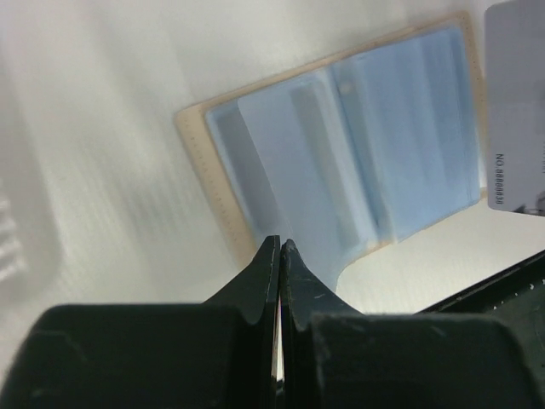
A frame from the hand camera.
Input: Let me know the depth of the point at [286, 143].
Output: 6.2 in
Input: how far away is the point at [387, 300] from the camera in this shot
Output: 7.7 in
Input: For the point at [23, 234] and the point at [452, 103], which is farther from the camera?
Output: the point at [452, 103]
Input: Is it the case that the point at [531, 127] is closer to the camera than the point at [362, 206]? (yes/no)
Output: yes
Input: Where along the depth axis is the point at [324, 229], counting from the camera?
Output: 6.8 in
